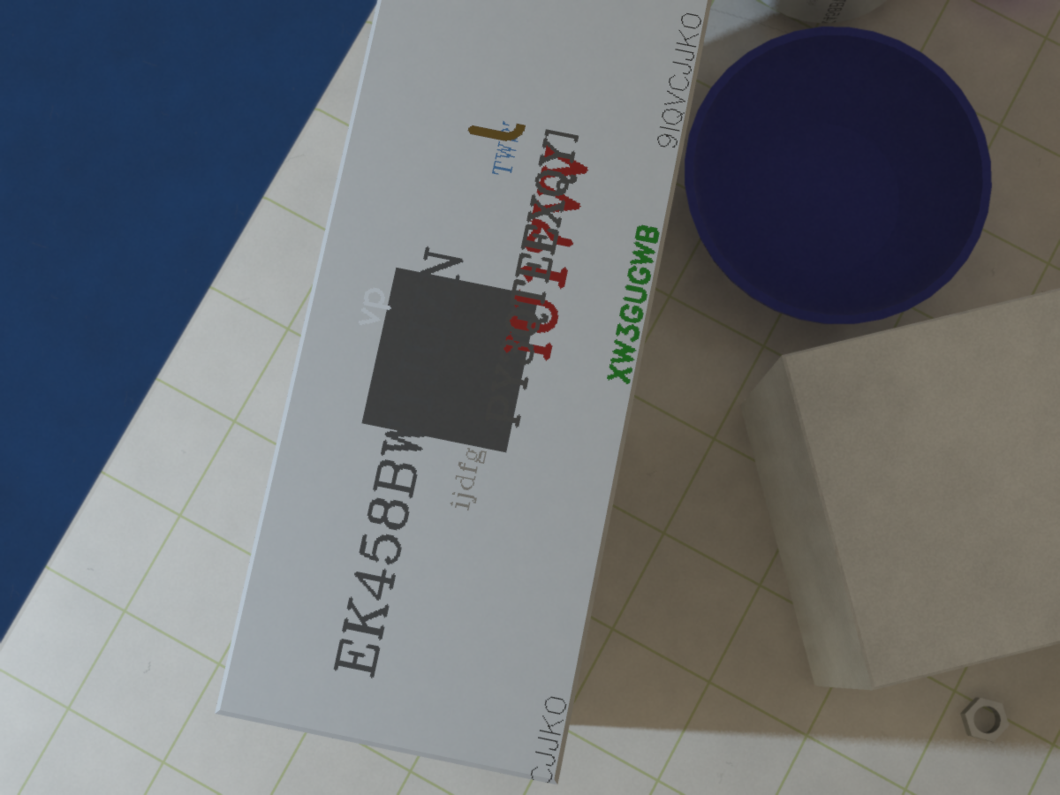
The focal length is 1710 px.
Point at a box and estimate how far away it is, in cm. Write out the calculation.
Position in the image: (466, 379)
Edges: (303, 326), (635, 392)
Size in the image = √((635 - 303)² + (392 - 326)²) = 338 px
Real size ≈ 5.7 cm
Distance from the camera = focal length × real size / size in the image = 1710 × 5.7 / 338 = 28.8 cm
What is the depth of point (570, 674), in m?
0.28
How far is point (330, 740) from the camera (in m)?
0.57
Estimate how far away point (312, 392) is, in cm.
29.0
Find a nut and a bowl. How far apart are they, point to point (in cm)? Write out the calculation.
Nut: pixel (998, 717), depth ≈ 56.5 cm
Bowl: pixel (837, 175), depth ≈ 59.4 cm
Gap across the image ≈ 18.9 cm
Depth gap = 59.4 - 56.5 = 2.9 cm
Distance = √(gap across the image² + depth gap²) = √(18.9² + 2.9²) = 19.1 cm
